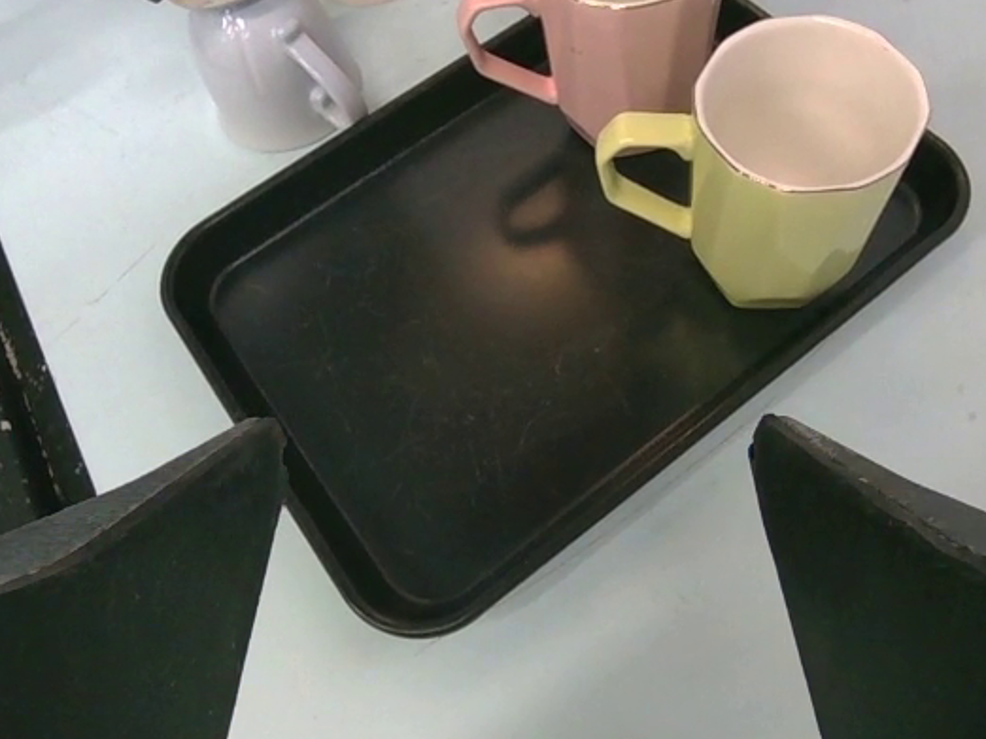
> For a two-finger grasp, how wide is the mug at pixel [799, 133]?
around 103 millimetres
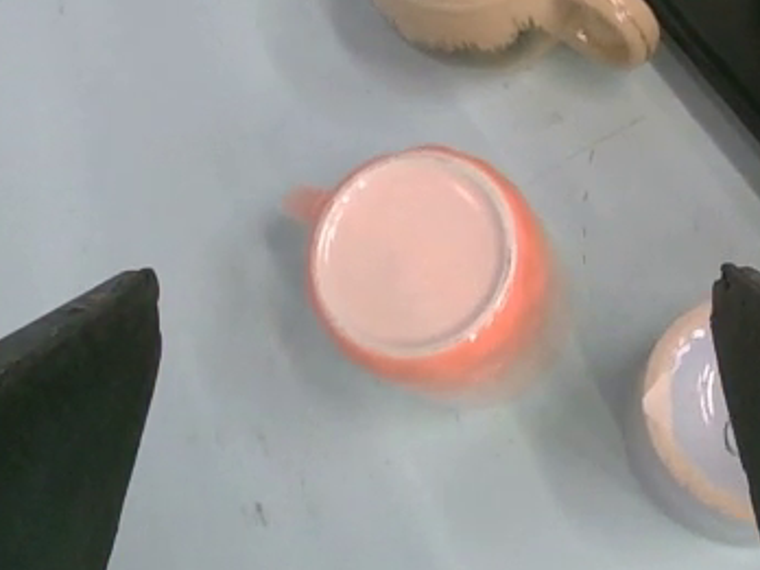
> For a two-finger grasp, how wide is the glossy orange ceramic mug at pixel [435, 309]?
around 81 millimetres
